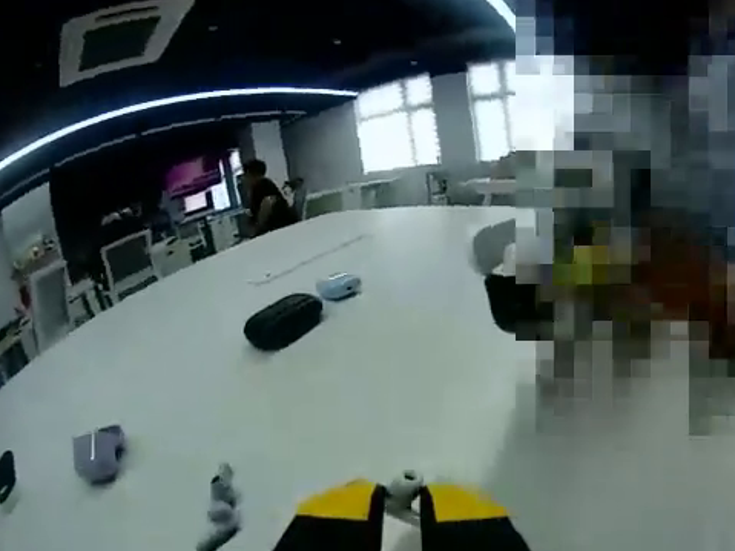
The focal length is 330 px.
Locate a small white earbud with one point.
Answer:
(402, 482)

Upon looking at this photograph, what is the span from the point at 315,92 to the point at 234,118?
1507 mm

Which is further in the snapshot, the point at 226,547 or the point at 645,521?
the point at 226,547

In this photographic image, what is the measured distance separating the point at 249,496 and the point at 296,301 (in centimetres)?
22.1

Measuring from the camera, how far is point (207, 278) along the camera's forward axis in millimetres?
698

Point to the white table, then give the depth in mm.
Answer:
[408,372], 232 mm

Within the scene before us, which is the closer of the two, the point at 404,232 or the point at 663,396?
the point at 663,396

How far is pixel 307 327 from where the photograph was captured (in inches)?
13.05

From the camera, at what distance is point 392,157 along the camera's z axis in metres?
5.12

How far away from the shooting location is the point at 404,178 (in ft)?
16.28

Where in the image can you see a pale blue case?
(341,287)

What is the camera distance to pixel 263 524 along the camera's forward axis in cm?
12.5

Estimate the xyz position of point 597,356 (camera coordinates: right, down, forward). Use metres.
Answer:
(0.175, 0.056, 0.196)

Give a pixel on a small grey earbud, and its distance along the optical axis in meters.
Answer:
(220, 507), 0.128 meters

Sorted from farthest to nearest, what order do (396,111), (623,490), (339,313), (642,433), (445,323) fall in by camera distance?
(396,111) → (339,313) → (445,323) → (642,433) → (623,490)

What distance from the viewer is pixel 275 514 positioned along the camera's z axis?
0.429ft

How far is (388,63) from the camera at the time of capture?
4.01m

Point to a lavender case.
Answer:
(97, 450)

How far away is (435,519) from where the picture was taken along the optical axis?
0.221ft

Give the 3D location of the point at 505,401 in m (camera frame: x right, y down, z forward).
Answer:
(0.087, 0.078, 0.180)

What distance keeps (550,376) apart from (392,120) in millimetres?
5410

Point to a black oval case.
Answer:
(283,320)

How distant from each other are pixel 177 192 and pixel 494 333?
10.958 feet
